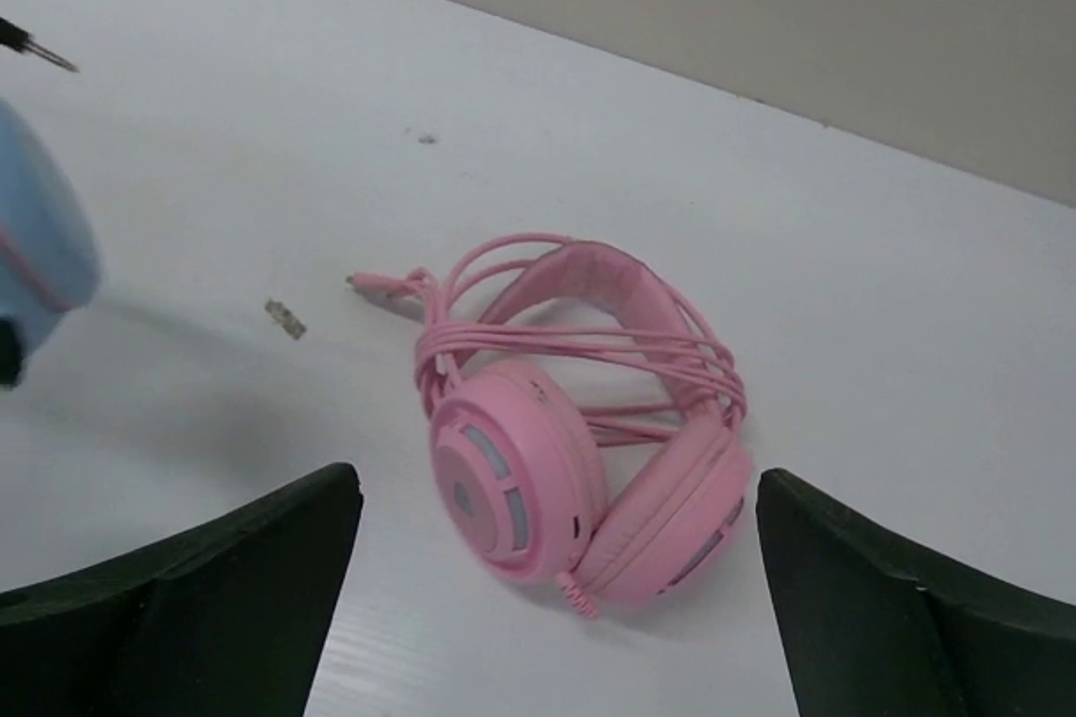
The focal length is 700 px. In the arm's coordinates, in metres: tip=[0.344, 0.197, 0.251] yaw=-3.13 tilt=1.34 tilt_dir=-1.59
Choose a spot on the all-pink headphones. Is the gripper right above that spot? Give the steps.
All-pink headphones: at (517, 464)
Going straight down, the gripper lands at: (508, 633)
Gap right in the picture ≈ -0.002 m
Gap up in the picture ≈ 0.055 m
Picture right, in the arm's axes = (cos(yaw), sin(yaw)) = (cos(-3.13), sin(-3.13)) = (-1.000, -0.012)
Picture up, in the arm's axes = (-sin(yaw), cos(yaw)) = (0.012, -1.000)
Move = gap right × picture right + gap up × picture up = -0.002 × (-1.000, -0.012) + 0.055 × (0.012, -1.000) = (0.003, -0.055) m
New position = tip + move = (0.344, 0.197) + (0.003, -0.055) = (0.347, 0.142) m
Distance to move = √(0.003² + (-0.055)²) = 0.055 m
Lined up (within 0.02 m)? 0.055 ≥ 0.02, so no
